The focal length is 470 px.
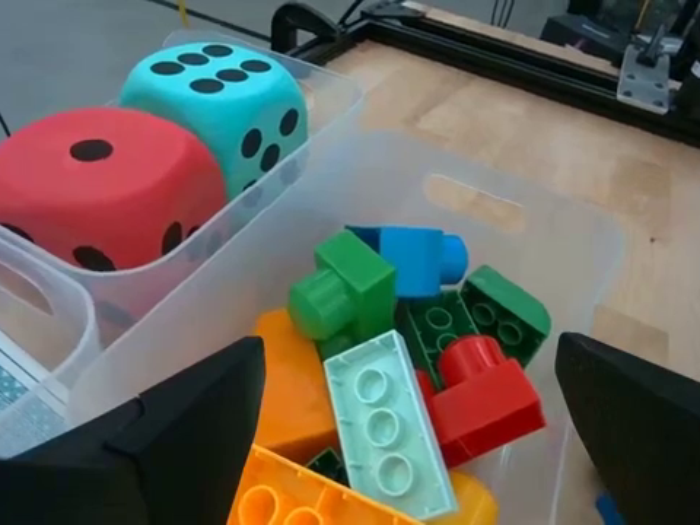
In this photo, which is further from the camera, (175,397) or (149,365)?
(149,365)

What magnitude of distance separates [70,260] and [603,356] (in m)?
0.18

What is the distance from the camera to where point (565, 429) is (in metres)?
0.23

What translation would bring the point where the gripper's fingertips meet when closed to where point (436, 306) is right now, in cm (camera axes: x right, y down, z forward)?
(3.0, 0.2, 12.6)

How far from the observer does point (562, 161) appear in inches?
15.95

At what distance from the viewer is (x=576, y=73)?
0.51m

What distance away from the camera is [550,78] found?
1.598 feet

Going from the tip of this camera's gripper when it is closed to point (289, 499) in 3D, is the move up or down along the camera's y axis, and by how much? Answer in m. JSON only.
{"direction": "down", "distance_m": 0.056}

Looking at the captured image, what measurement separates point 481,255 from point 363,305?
13.9cm

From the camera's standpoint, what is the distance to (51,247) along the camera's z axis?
18.3cm

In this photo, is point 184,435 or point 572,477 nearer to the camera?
point 184,435

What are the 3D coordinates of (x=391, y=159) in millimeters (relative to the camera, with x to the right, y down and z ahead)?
(32, -79, 361)

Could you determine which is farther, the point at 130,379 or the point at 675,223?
the point at 675,223

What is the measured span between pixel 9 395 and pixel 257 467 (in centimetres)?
8.9

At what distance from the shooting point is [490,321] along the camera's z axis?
0.738 ft

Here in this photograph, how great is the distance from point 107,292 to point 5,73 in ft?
8.18

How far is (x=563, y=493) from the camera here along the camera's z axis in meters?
0.20

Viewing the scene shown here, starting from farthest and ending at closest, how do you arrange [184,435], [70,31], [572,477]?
[70,31], [572,477], [184,435]

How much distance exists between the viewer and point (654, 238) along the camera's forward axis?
1.119 feet

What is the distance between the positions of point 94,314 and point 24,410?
0.111 feet

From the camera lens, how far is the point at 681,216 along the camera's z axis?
365mm

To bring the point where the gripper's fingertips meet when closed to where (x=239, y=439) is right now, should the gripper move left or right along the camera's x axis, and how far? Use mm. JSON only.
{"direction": "left", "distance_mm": 35}

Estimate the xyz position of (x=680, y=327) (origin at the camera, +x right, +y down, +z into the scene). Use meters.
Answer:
(0.202, 0.040, 0.280)

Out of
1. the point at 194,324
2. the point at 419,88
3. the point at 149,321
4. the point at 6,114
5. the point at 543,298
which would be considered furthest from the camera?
the point at 6,114

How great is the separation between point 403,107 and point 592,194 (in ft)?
0.60

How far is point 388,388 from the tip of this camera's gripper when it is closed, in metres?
0.07

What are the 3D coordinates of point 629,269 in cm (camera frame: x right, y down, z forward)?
(19.0, 0.4, 31.4)
